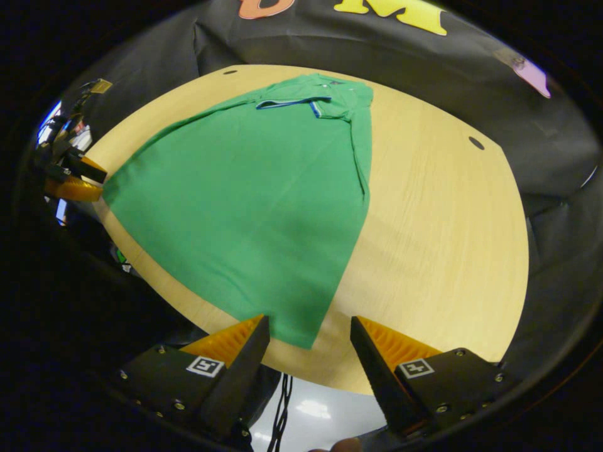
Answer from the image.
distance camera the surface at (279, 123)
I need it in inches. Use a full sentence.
From the lens, the surface at (279, 123) is about 11.2 inches away.
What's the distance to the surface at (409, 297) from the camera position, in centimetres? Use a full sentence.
The surface at (409, 297) sits 17.2 centimetres from the camera.
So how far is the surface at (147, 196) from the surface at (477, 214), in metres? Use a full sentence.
The direct distance between the surface at (147, 196) and the surface at (477, 214) works out to 0.487 metres.
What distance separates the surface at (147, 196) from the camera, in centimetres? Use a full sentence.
In camera coordinates, the surface at (147, 196) has a depth of 21.6 centimetres.
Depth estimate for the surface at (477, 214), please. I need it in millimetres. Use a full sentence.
The surface at (477, 214) has a depth from the camera of 225 millimetres.
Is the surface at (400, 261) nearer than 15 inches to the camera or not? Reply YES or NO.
YES
